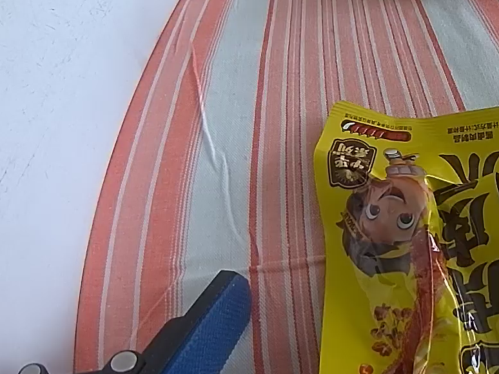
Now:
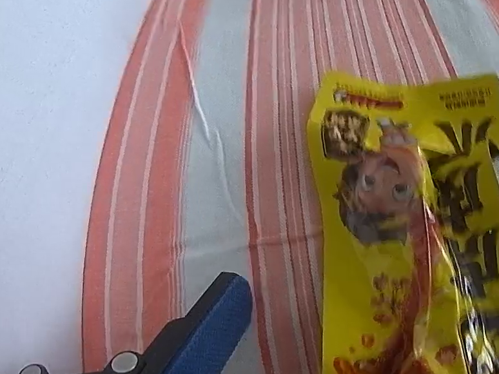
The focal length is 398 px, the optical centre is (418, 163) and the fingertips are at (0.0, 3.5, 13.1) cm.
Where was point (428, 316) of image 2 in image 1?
[429, 347]
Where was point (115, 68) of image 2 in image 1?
[125, 83]
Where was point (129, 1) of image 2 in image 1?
[143, 21]
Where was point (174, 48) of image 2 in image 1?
[185, 70]
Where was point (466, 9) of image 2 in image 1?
[476, 43]
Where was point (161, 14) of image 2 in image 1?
[174, 36]
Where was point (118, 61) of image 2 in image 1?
[129, 78]
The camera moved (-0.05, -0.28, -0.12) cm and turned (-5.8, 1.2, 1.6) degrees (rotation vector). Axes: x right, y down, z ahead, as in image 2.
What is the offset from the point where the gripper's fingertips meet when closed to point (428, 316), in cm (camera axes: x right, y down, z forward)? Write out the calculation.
In image 1: (429, 347)
Lens distortion: too large to triangulate
Depth ~ 9.5 cm
Right of the camera ~ 0.3 cm
Down from the camera ~ 3.8 cm
From the fingertips = (right, down, depth) - fingertips = (0.3, 3.8, 9.5) - (0.0, 3.5, 13.1) = (0.3, 0.3, -3.6) cm
Would the fingertips close on that exact spot? maybe
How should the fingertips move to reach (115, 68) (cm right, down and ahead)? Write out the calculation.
In image 1: (125, 83)
Lens distortion: too large to triangulate
Depth ~ 14.7 cm
Right of the camera ~ -14.7 cm
Down from the camera ~ -4.6 cm
From the fingertips = (right, down, depth) - fingertips = (-14.7, -4.6, 14.7) - (0.0, 3.5, 13.1) = (-14.7, -8.1, 1.6) cm
Would the fingertips close on that exact spot? no
